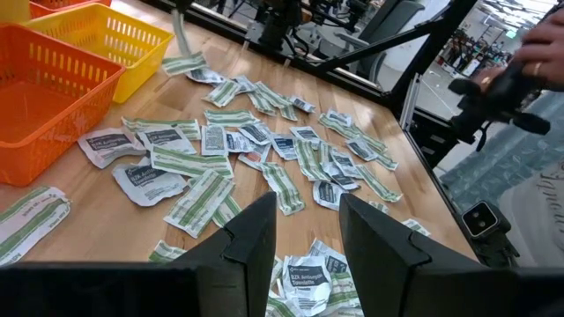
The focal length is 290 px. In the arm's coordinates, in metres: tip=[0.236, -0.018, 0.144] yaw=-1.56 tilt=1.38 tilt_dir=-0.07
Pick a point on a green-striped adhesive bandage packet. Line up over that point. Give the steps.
Green-striped adhesive bandage packet: pixel (190, 214)
Where the gripper would land: below the picture
Gap right in the picture ≈ -0.048 m
Gap up in the picture ≈ 0.119 m
Picture right, in the arm's axes = (cos(yaw), sin(yaw)) = (cos(-1.56), sin(-1.56)) = (0.011, -1.000)
Picture up, in the arm's axes = (-sin(yaw), cos(yaw)) = (1.000, 0.011)
Move = gap right × picture right + gap up × picture up = -0.048 × (0.011, -1.000) + 0.119 × (1.000, 0.011) = (0.118, 0.049) m
New position = tip + move = (0.236, -0.018) + (0.118, 0.049) = (0.354, 0.031) m
Length of the move = √(0.118² + 0.049²) = 0.128 m
Lined up before moving (within 0.02 m)? 0.128 ≥ 0.02, so no
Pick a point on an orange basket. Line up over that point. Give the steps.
Orange basket: pixel (57, 79)
Where the gripper would land: below the picture
Gap right in the picture ≈ -0.235 m
Gap up in the picture ≈ 0.226 m
Picture right, in the arm's axes = (cos(yaw), sin(yaw)) = (cos(-1.56), sin(-1.56)) = (0.011, -1.000)
Picture up, in the arm's axes = (-sin(yaw), cos(yaw)) = (1.000, 0.011)
Move = gap right × picture right + gap up × picture up = -0.235 × (0.011, -1.000) + 0.226 × (1.000, 0.011) = (0.223, 0.237) m
New position = tip + move = (0.236, -0.018) + (0.223, 0.237) = (0.459, 0.219) m
Length of the move = √(0.223² + 0.237²) = 0.325 m
Lined up before moving (within 0.02 m)? 0.325 ≥ 0.02, so no
